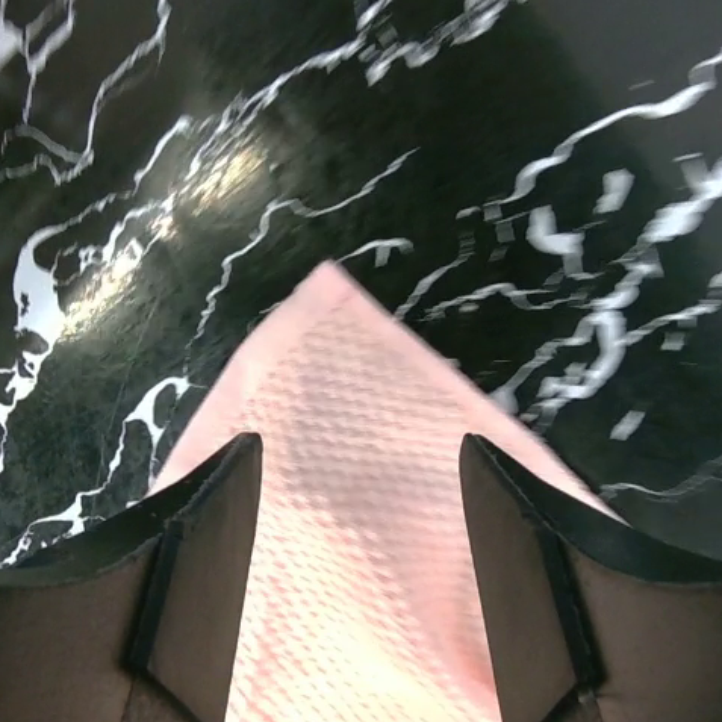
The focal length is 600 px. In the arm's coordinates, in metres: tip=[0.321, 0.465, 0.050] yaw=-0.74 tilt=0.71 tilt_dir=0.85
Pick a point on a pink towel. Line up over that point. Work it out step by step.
Pink towel: pixel (362, 631)
Going straight down, the gripper lands at: (361, 422)
Error right in the picture ≈ -0.001 m
Error up in the picture ≈ -0.067 m
Picture right, in the arm's axes = (cos(yaw), sin(yaw)) = (cos(-0.74), sin(-0.74)) = (0.738, -0.674)
Picture up, in the arm's axes = (-sin(yaw), cos(yaw)) = (0.674, 0.738)
Move = error right × picture right + error up × picture up = -0.001 × (0.738, -0.674) + (-0.067) × (0.674, 0.738) = (-0.046, -0.049) m
Target = tip + move = (0.321, 0.465) + (-0.046, -0.049) = (0.275, 0.416) m
Length of the move = √((-0.046)² + (-0.049)²) = 0.067 m
Already lined up (within 0.02 m)? 0.067 ≥ 0.02, so no
